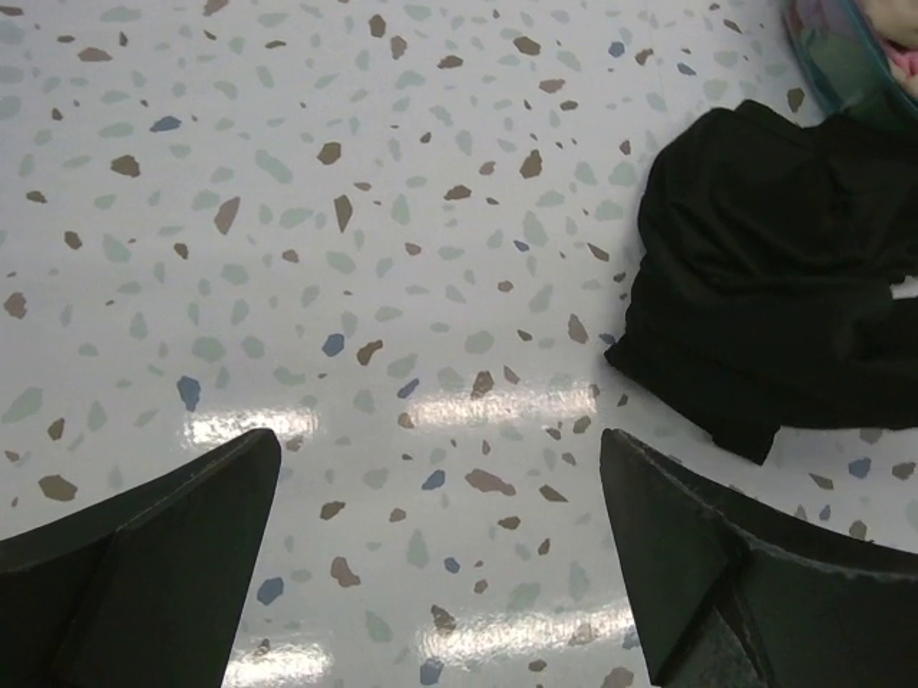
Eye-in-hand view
How far are the gripper fingertips from the black cloth at column 766, row 323? I need it in inches. No need to be exact. Answer in a sentence. Answer: The black cloth at column 766, row 323 is 10 inches away.
